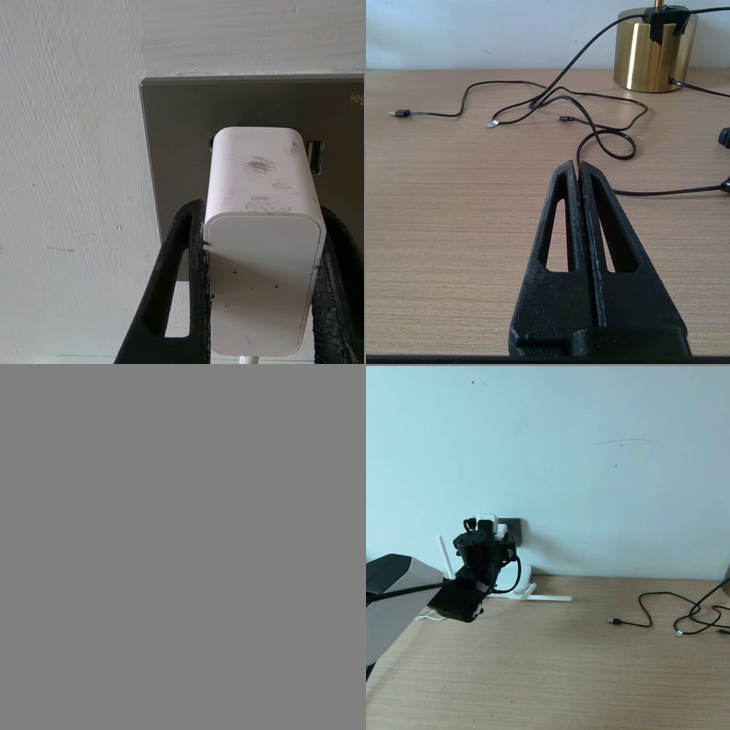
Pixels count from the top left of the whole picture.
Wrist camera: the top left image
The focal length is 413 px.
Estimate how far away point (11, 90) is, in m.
0.141
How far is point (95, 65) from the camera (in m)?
0.135
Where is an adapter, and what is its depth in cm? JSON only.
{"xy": [262, 240], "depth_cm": 10.3}
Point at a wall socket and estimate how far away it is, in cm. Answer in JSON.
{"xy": [195, 125], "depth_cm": 13.5}
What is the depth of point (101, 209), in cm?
16.9
